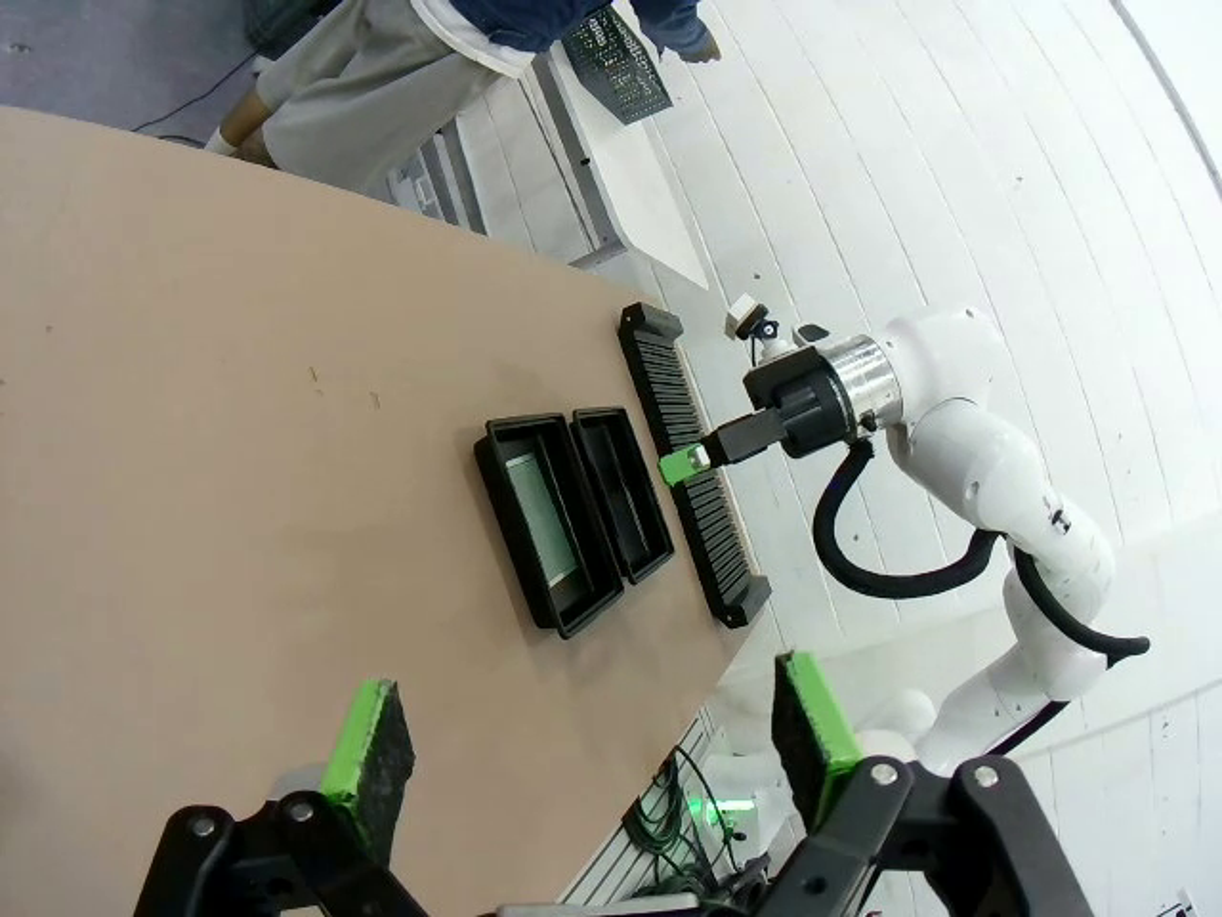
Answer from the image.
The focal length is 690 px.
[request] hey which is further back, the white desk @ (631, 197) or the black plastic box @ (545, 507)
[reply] The white desk
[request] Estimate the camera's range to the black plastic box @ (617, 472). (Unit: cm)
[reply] 80 cm
